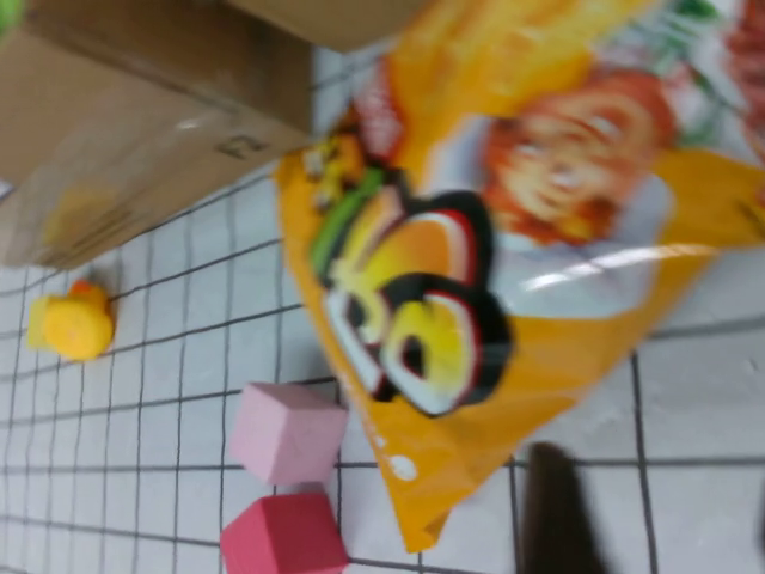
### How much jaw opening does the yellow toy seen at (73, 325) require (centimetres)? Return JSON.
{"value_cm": 6.0}

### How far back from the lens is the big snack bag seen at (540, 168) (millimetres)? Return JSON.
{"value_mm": 163}

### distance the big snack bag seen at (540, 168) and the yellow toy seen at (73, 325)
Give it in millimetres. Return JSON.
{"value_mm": 413}

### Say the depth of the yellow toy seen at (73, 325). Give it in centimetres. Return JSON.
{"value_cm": 49.4}

